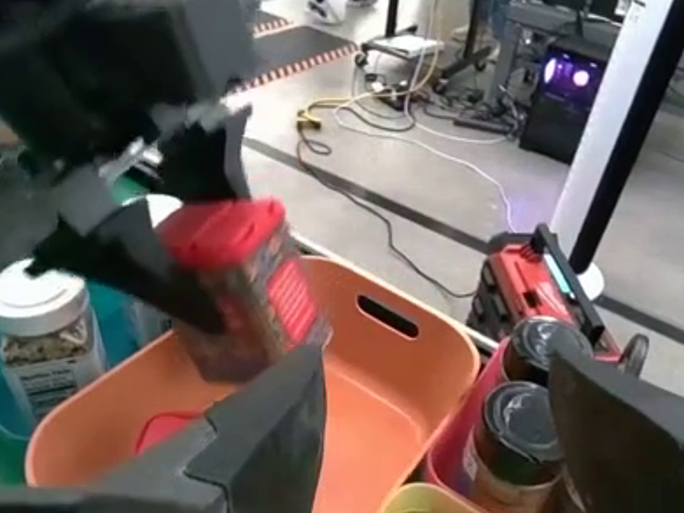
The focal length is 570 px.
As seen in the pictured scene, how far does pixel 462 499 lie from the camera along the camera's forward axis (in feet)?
0.846

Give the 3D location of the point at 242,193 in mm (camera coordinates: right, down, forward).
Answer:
(-48, -31, 285)

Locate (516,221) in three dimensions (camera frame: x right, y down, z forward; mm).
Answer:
(689, -137, 2183)

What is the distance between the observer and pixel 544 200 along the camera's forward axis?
2.323 metres

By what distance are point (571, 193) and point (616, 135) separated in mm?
228

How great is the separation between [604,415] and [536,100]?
9.024 feet

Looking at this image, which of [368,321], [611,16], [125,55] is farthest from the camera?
[611,16]

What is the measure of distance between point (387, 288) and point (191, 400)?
0.135m

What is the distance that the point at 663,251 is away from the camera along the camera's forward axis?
2068 mm

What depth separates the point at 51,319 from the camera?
28.2 centimetres

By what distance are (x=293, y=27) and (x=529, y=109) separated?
182.7 cm

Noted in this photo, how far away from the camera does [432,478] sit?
26.9 centimetres

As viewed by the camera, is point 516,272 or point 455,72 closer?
point 516,272

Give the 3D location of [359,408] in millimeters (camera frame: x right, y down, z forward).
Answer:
(12, 101, 375)

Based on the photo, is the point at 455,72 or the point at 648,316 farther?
the point at 455,72

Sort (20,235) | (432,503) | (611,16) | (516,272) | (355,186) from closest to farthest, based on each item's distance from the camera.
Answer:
1. (20,235)
2. (432,503)
3. (516,272)
4. (355,186)
5. (611,16)

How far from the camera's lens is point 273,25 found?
374.8 centimetres

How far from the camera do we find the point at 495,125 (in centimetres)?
282.3

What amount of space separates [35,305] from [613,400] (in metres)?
0.275

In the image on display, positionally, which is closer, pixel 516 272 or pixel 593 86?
pixel 516 272

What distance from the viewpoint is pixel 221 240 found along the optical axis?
24.3cm

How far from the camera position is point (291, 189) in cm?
223.0

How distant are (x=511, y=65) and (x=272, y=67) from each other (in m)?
1.297
